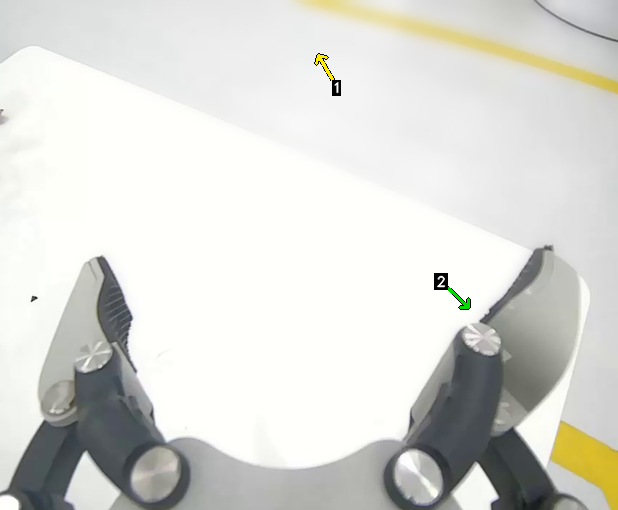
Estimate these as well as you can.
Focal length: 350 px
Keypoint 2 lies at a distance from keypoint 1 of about 58.2 inches.
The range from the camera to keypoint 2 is 14.1 inches.
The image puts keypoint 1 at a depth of 58.8 inches.
